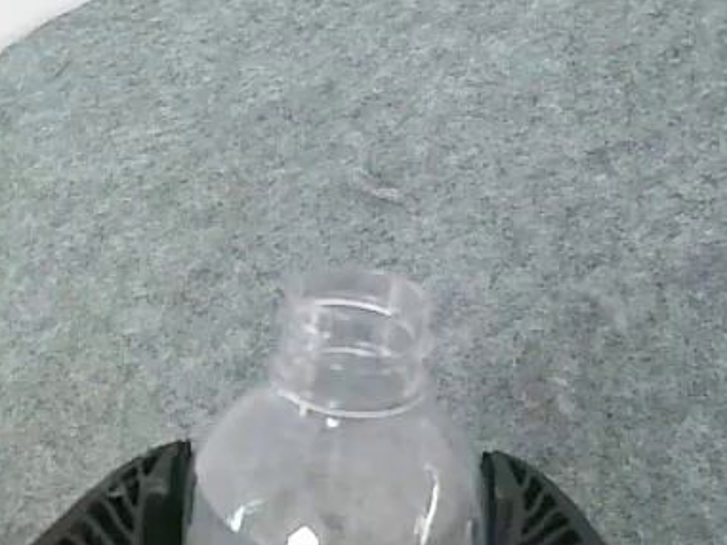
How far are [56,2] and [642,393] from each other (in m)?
0.350

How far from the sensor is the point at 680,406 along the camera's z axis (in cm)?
24.2

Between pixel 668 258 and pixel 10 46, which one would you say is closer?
pixel 668 258

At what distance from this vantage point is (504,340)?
0.268m

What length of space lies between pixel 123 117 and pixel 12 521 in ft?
0.598

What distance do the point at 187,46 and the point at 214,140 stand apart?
6.5cm

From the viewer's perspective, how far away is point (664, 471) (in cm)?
23.3

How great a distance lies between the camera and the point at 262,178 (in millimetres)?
336

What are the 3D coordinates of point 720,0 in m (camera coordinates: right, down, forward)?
(0.128, -0.097, 0.325)

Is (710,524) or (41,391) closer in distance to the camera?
(710,524)

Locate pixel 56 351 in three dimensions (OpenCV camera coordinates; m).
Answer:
(-0.114, 0.029, 0.313)

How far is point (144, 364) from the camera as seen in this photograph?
29.9 centimetres

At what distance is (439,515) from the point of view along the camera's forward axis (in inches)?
5.34

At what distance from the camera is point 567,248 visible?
281 millimetres

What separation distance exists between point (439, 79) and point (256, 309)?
11.7 centimetres

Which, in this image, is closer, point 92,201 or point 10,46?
point 92,201

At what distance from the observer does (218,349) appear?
0.294 metres
